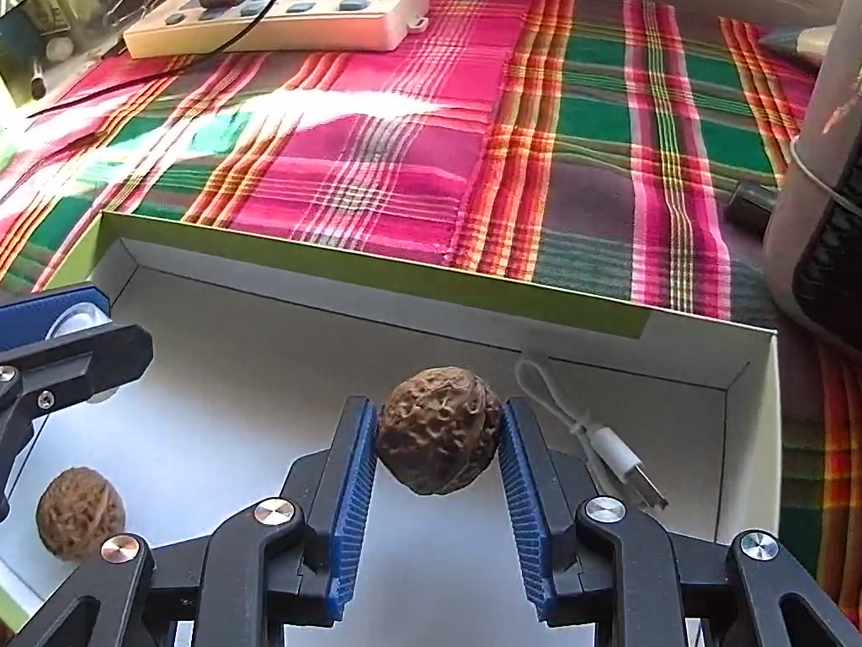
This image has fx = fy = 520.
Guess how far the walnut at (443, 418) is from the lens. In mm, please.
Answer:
~107 mm.
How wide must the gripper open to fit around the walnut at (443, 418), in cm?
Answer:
~2.9 cm.
